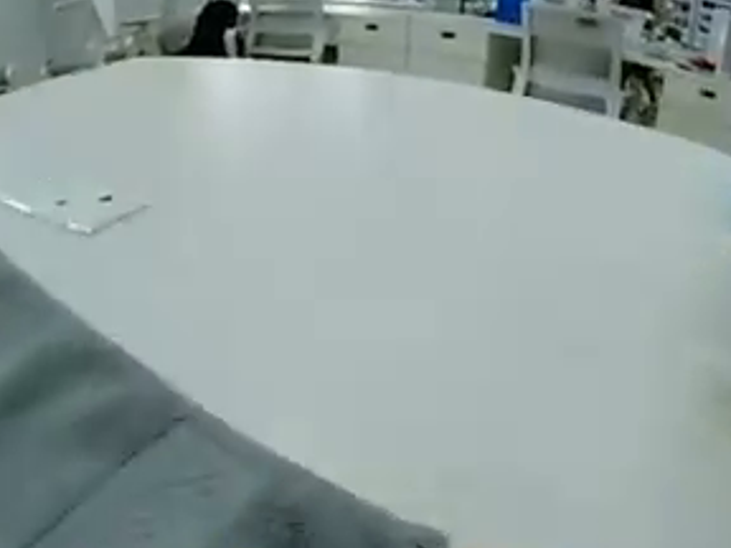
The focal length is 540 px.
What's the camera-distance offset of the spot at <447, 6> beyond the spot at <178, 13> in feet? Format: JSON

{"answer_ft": 8.5}

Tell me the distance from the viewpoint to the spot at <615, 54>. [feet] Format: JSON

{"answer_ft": 6.6}

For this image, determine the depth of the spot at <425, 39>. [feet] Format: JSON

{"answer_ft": 7.8}

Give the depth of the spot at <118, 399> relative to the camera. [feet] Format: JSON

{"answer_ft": 0.6}

